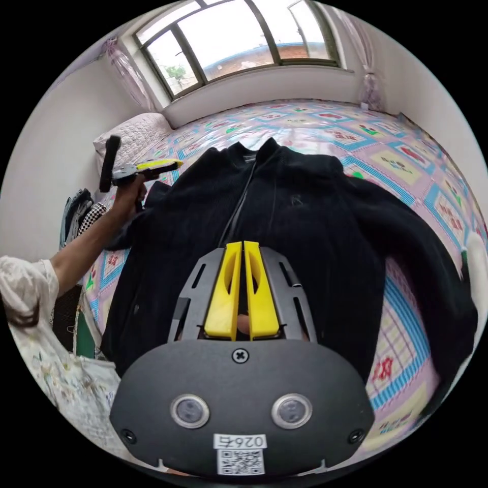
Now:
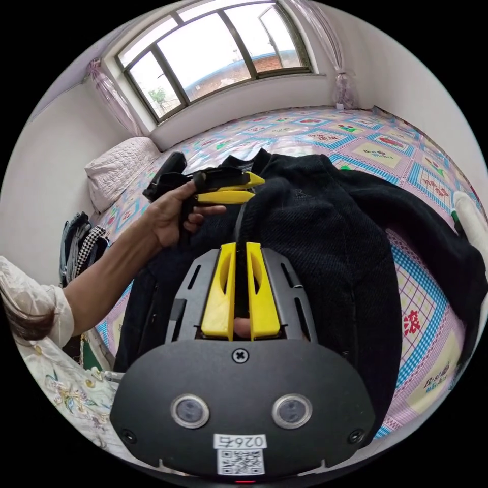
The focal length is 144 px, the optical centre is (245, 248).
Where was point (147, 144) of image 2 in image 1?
[159, 120]
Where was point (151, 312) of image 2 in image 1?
[135, 299]
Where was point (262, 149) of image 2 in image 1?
[270, 139]
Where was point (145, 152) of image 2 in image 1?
[156, 128]
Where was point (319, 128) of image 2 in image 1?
[338, 125]
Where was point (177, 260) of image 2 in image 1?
[163, 252]
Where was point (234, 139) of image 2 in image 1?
[246, 124]
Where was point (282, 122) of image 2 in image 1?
[300, 113]
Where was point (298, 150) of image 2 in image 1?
[310, 145]
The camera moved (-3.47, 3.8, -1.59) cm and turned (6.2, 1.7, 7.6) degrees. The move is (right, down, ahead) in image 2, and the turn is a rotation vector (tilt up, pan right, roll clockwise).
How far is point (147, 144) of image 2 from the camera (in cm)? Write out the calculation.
Match in image 1: (159, 120)
Lens distortion: too large to triangulate
Depth ~ 122.3 cm
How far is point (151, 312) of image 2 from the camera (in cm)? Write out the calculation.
Match in image 1: (135, 299)
Lens distortion: too large to triangulate
Depth ~ 24.7 cm
